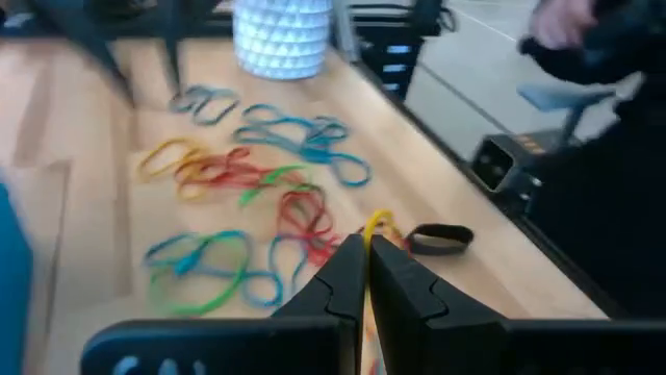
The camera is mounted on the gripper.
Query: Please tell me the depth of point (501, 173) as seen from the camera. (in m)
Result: 0.320 metres.
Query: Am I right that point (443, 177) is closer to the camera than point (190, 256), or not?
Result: No.
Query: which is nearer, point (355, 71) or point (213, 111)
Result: Point (213, 111).
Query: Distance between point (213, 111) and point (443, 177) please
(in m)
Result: 0.265 metres.
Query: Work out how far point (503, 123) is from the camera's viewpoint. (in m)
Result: 2.253 metres.
